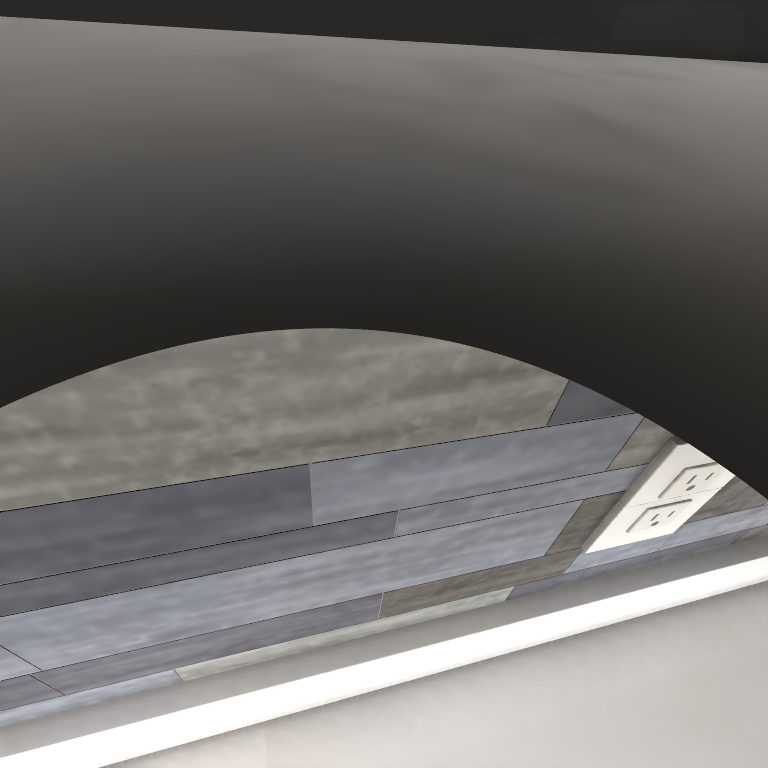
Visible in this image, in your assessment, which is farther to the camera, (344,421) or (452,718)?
(452,718)

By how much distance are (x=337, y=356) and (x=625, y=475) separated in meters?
0.194

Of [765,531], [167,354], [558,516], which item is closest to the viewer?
[167,354]

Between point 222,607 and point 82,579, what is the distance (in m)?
0.075

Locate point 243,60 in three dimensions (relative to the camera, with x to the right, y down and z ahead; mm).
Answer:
(-19, -44, 61)

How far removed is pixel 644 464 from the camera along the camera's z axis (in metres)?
0.243

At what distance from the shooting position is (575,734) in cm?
38.0

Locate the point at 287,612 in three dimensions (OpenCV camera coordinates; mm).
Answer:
(-57, 135, 264)

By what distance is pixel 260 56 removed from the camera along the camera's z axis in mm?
64

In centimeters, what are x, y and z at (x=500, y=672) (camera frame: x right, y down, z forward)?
(10.7, 26.4, 40.9)

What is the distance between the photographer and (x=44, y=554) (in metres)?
0.167

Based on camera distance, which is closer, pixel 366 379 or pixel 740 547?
pixel 366 379

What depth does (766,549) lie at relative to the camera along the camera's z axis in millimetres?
410

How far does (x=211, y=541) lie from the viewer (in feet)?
0.622

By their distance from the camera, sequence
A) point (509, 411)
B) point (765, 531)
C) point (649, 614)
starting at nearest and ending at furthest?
point (509, 411) < point (765, 531) < point (649, 614)

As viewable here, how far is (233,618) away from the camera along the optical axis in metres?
0.251

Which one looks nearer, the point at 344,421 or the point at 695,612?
the point at 344,421

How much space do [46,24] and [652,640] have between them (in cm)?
57.6

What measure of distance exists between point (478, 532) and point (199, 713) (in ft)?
0.773

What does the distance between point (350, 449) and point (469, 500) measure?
0.273 ft

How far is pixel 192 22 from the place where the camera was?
7.7 centimetres

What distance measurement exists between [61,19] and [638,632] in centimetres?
56.9

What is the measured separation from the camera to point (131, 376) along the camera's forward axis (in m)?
0.122
